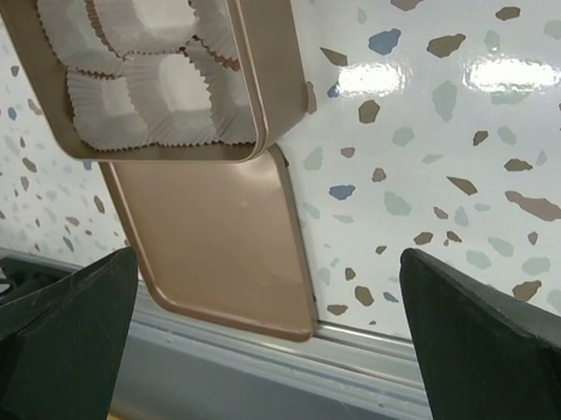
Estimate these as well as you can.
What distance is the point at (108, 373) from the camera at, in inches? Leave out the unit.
4.8
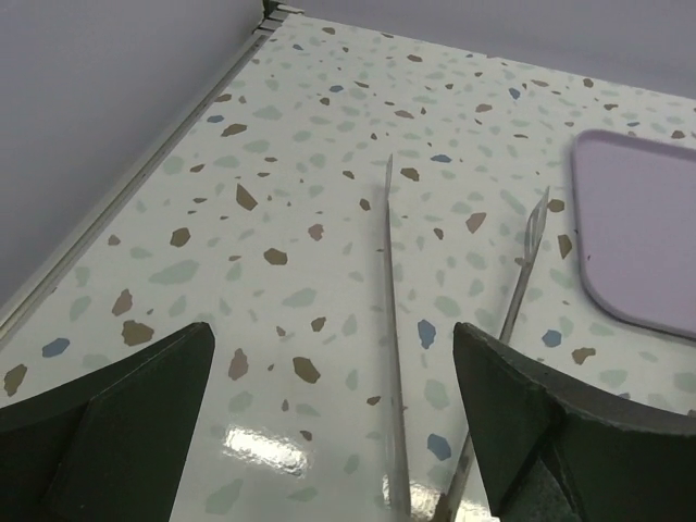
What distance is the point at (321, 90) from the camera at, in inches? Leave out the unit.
17.6
